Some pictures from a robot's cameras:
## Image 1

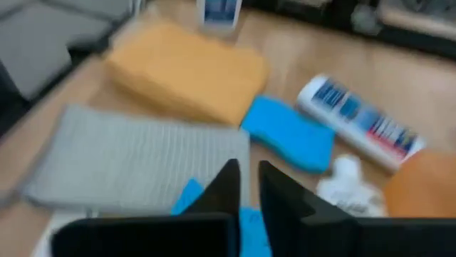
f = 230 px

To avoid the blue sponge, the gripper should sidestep left.
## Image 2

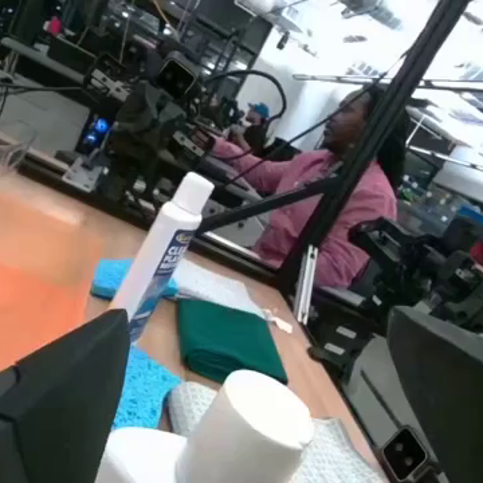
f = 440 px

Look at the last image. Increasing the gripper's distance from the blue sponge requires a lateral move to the right.
